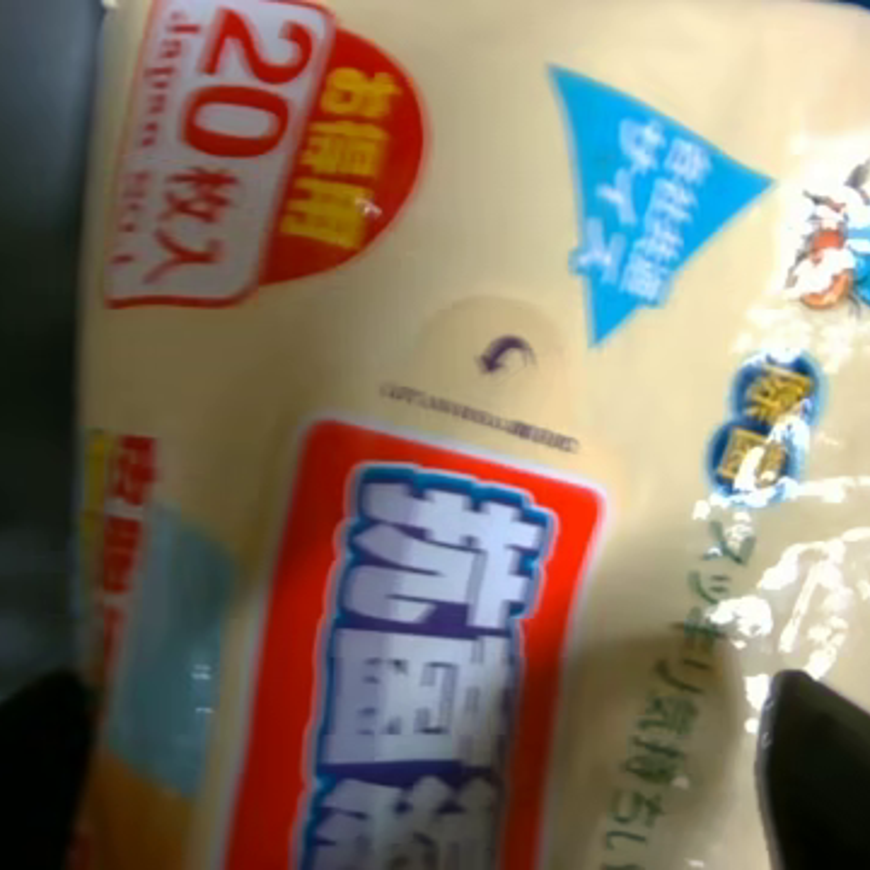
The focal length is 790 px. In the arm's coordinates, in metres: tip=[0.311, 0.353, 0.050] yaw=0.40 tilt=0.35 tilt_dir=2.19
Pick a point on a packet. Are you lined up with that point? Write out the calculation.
Packet: pixel (571, 269)
Spot straight below the gripper: (421, 645)
Offset right in the picture: about 0.018 m
Offset up in the picture: about 0.053 m
Picture right, in the arm's axes = (cos(yaw), sin(yaw)) = (cos(0.40), sin(0.40)) = (0.921, 0.389)
Picture up, in the arm's axes = (-sin(yaw), cos(yaw)) = (-0.389, 0.921)
Move = offset right * picture right + offset up * picture up = 0.018 * (0.921, 0.389) + 0.053 * (-0.389, 0.921) = (-0.004, 0.056) m
Goal = tip + move = (0.311, 0.353) + (-0.004, 0.056) = (0.307, 0.409) m
Distance to move = sqrt((-0.004)^2 + 0.056^2) = 0.056 m
Lined up (within 0.02 m)? 0.056 >= 0.02, so no
